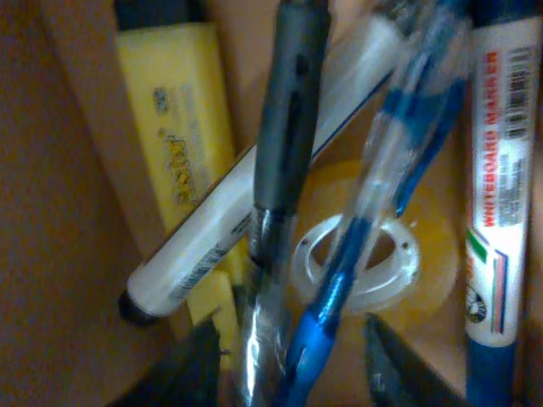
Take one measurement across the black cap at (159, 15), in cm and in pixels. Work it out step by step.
Physical span ≈ 2.2 cm
Opposite edges: (117, 15), (205, 15)
Span in pixels = 205 - 117 = 88 px
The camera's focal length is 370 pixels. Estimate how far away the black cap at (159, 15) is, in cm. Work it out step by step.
Distance from the camera = focal length × physical span / span in pixels = 370 × 2.2 / 88 = 9.3 cm
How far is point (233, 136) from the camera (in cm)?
10.7
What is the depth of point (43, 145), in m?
0.097
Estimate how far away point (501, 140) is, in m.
0.090
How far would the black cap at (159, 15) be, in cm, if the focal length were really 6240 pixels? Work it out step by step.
Distance from the camera = focal length × physical span / span in pixels = 6240 × 2.2 / 88 = 156.0 cm
